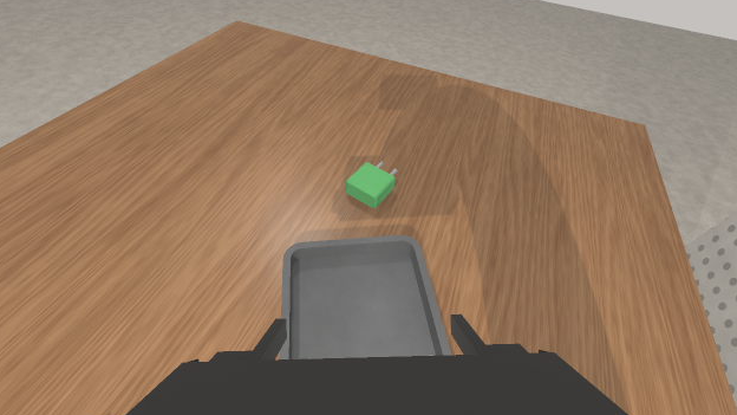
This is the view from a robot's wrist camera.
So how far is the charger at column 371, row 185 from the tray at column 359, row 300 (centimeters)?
Roughly 12.2 cm.
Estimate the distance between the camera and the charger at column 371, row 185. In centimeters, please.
Roughly 34.1 cm.
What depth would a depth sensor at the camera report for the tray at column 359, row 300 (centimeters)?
Roughly 27.7 cm.
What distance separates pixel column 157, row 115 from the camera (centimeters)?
Roughly 42.5 cm.
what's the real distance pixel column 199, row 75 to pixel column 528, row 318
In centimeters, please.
Roughly 54.2 cm.
